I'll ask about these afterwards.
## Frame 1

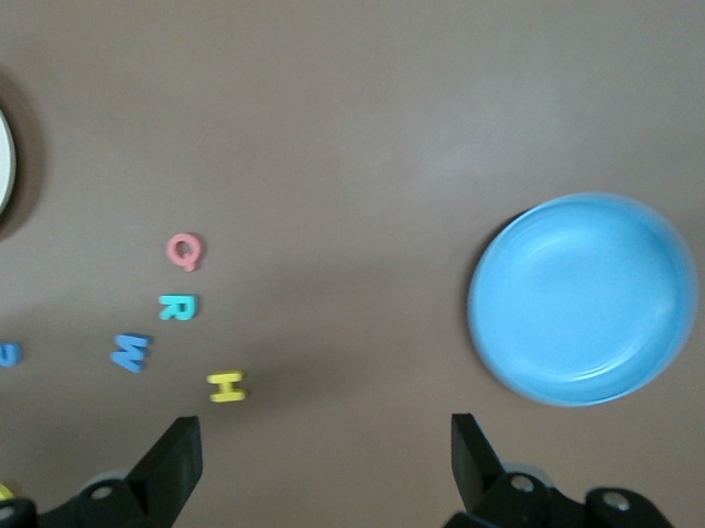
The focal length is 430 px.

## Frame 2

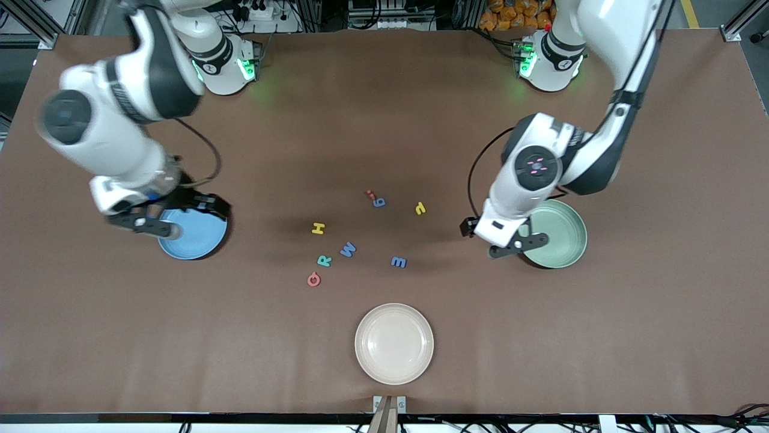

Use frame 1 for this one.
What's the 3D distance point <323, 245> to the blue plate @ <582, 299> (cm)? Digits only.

25.1

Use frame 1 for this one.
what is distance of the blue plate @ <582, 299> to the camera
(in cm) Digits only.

40.0

